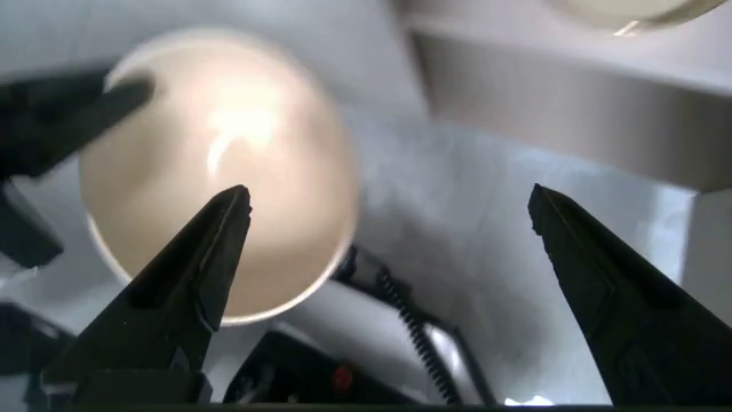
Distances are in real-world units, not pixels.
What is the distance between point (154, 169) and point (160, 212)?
0.090ft

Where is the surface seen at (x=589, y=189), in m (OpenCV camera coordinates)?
(0.406, -0.028, 0.669)

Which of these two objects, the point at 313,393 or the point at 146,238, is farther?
the point at 313,393

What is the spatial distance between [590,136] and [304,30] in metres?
0.425

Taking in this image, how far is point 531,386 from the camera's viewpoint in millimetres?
693

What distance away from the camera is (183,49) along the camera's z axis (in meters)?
0.199

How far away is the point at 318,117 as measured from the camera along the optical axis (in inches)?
8.65

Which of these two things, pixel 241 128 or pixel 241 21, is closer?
pixel 241 128

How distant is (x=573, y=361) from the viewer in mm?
667

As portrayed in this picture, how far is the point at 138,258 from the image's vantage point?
0.223 meters

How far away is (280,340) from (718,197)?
626mm

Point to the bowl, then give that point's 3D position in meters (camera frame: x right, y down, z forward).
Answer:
(217, 172), at (-0.102, -0.023, 0.260)

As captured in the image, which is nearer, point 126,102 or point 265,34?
point 126,102

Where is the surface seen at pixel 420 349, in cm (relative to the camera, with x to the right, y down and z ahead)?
(7.2, 18.8, 48.4)

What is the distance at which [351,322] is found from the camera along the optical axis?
21.05 inches

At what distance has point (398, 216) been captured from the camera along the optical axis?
769 millimetres

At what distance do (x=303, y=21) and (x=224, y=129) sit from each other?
191 millimetres

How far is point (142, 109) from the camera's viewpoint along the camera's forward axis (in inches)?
8.58
